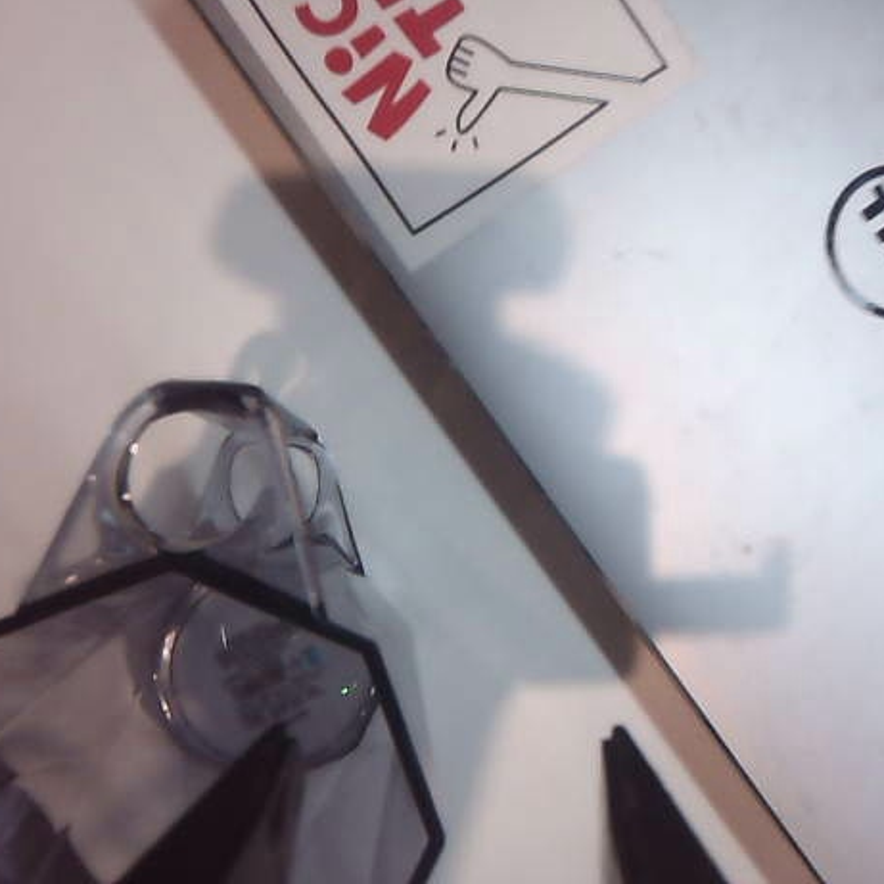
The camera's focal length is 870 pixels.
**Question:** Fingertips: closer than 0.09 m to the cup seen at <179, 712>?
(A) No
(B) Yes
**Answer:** A

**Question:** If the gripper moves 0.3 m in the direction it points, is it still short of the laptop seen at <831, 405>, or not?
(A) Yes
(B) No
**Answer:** B

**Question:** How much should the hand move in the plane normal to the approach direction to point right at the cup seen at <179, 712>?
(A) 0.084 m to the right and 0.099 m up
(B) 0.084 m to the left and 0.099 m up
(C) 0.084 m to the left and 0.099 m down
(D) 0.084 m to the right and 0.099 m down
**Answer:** C

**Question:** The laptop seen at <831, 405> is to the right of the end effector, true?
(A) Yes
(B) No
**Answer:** A

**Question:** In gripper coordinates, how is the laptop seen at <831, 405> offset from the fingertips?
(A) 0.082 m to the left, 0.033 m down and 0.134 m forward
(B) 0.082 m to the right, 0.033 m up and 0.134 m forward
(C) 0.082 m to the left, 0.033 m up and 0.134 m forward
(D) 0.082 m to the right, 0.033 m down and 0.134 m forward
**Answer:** D

